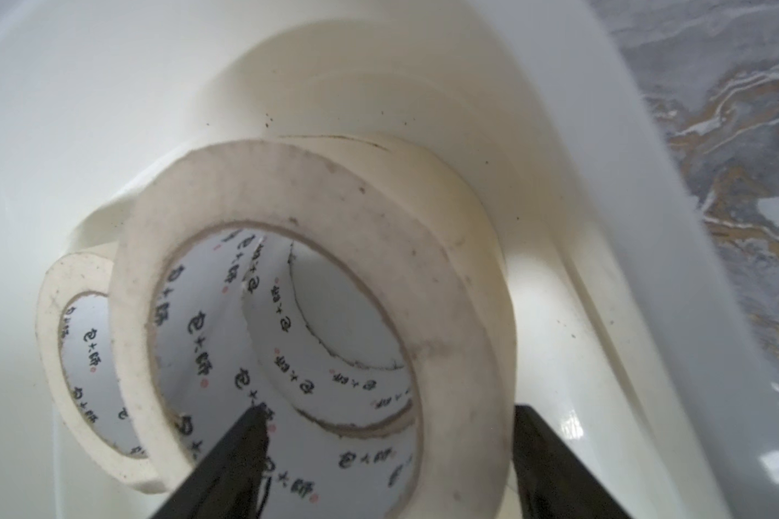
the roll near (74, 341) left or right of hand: Left
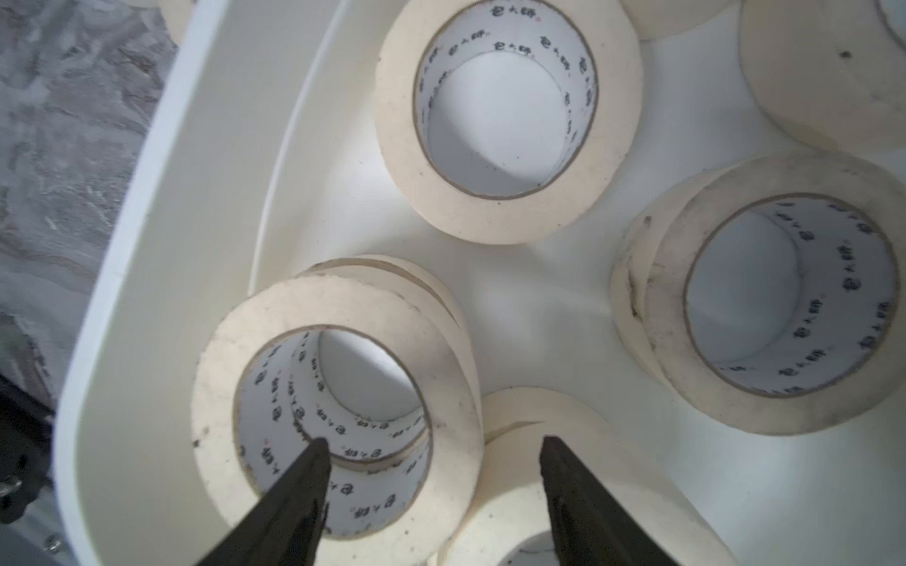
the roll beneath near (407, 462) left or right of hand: Left
